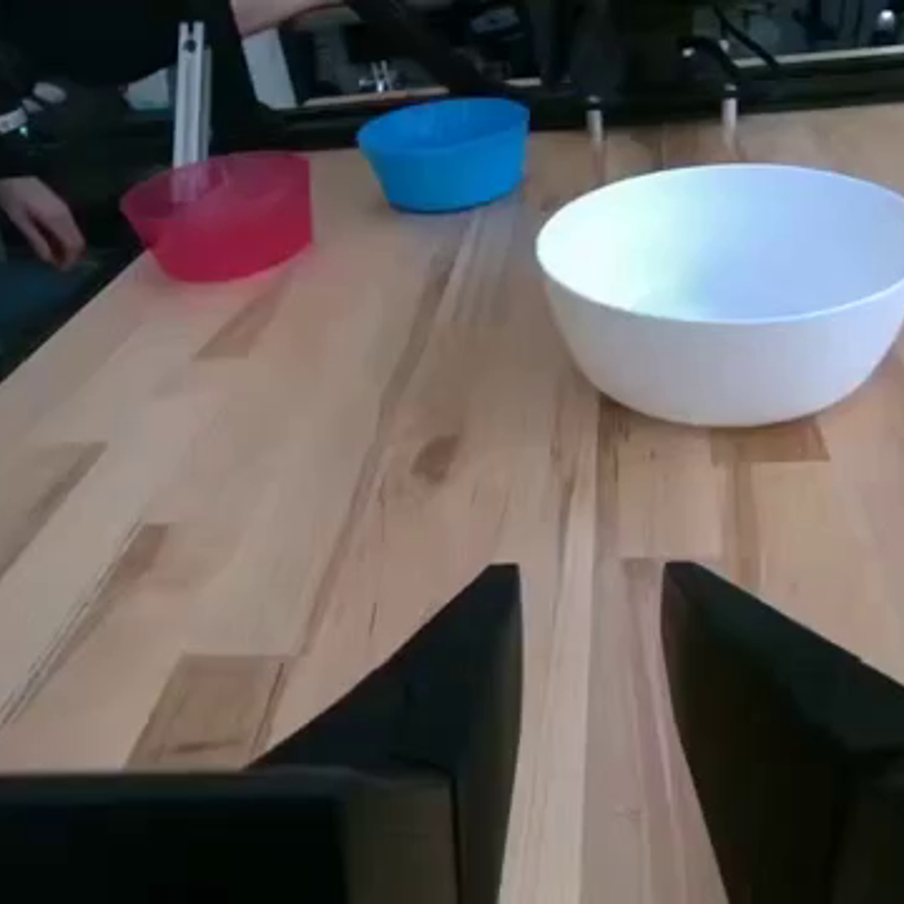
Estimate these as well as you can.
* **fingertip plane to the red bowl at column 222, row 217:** 40.7 cm.
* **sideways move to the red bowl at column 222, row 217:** Left 19.0 cm.
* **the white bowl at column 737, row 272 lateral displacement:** Right 9.5 cm.
